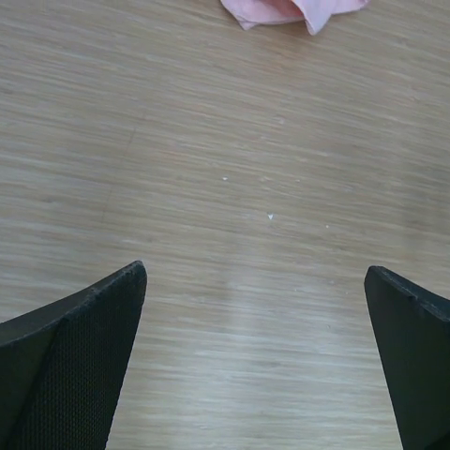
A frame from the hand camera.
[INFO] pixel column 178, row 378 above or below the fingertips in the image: below
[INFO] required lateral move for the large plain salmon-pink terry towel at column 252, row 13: left
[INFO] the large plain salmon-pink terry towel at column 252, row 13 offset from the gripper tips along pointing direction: 38.5 centimeters
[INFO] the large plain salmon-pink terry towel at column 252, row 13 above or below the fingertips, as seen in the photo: above
